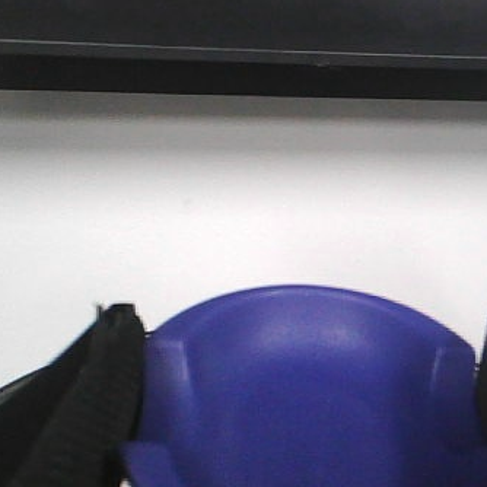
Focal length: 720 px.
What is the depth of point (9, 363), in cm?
41.7
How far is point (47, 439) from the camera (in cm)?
7.5
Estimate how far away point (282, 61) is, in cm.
32.8
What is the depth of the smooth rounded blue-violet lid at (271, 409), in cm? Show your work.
True span: about 5.1 cm
Opposite edges: (143, 409), (474, 409)
Span in pixels = 474 - 143 = 331 px
Depth = focal length * true span / span in pixels = 720 * 5.1 / 331 = 11.1 cm
